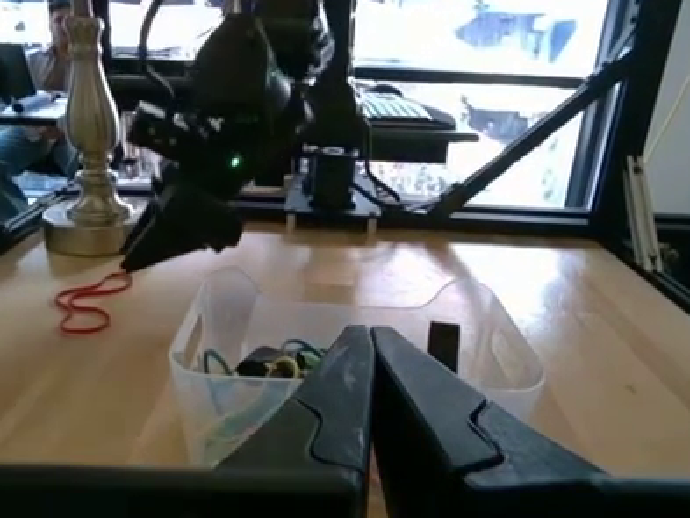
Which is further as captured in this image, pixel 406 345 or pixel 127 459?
pixel 127 459

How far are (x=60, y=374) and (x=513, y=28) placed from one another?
2.374m

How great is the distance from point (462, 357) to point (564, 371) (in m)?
0.105

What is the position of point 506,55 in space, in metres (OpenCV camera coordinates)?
(0.657, -0.837, 2.380)

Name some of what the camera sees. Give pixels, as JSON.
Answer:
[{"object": "red band", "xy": [93, 304]}]

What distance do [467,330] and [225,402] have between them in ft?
0.631

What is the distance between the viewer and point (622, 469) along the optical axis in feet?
1.169

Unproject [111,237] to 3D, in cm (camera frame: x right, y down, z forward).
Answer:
(-25.4, -2.3, 59.7)

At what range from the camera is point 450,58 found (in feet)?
7.761

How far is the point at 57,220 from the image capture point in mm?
591

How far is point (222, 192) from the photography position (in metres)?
0.474

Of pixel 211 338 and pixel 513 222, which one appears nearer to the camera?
pixel 211 338

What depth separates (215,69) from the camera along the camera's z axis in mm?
397

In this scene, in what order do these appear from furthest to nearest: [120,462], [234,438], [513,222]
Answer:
[513,222] > [120,462] > [234,438]

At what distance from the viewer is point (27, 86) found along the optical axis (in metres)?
1.579

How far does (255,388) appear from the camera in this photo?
0.272 meters

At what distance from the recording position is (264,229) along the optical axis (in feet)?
2.349

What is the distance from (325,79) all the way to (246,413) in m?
0.483
